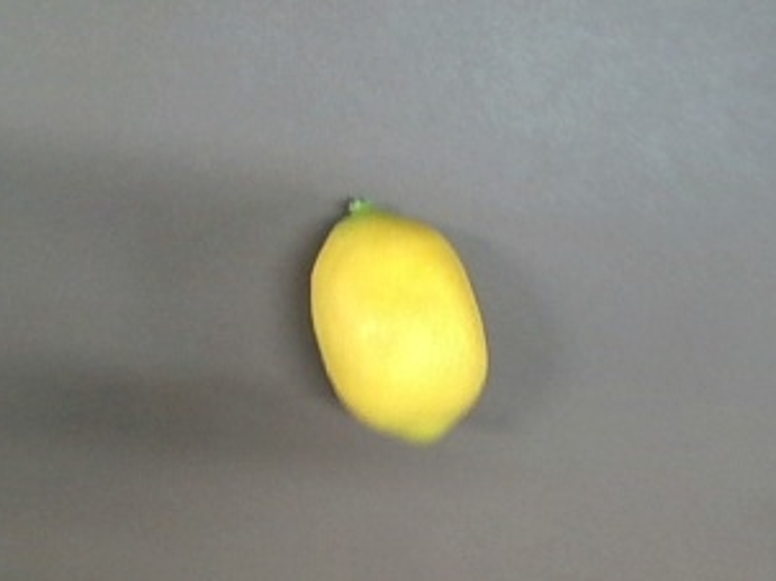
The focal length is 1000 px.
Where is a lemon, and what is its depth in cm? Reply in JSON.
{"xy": [394, 302], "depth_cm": 34.1}
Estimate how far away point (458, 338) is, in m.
0.351
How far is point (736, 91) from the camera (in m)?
0.373
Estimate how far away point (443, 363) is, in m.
0.348
